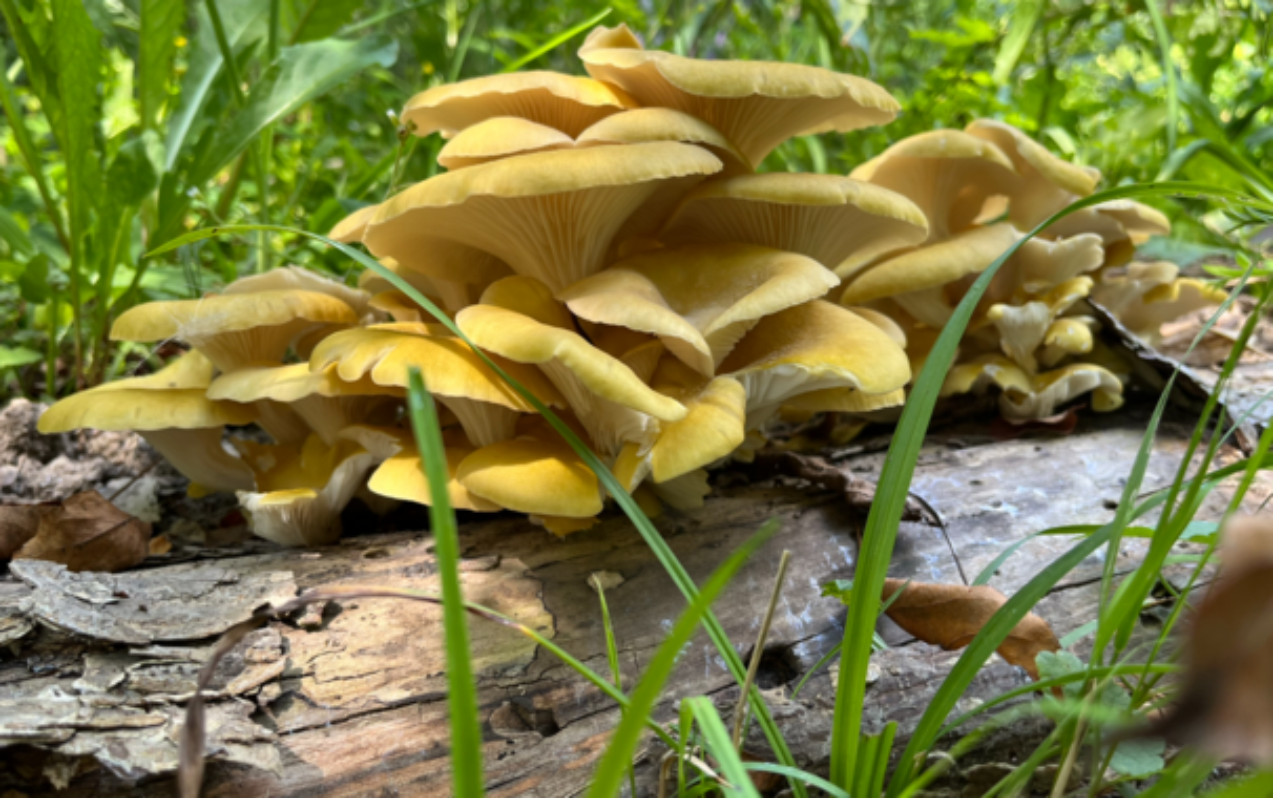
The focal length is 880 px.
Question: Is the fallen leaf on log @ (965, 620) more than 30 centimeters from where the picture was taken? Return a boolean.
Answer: False

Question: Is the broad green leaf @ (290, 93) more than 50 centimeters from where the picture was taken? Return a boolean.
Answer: False

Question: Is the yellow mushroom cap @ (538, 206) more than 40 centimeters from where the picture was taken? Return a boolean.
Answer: False

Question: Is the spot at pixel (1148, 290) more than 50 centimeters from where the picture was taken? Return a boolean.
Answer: False

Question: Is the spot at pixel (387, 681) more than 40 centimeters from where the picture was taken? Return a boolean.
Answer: False

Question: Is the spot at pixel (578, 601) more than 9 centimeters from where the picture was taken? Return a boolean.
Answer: True

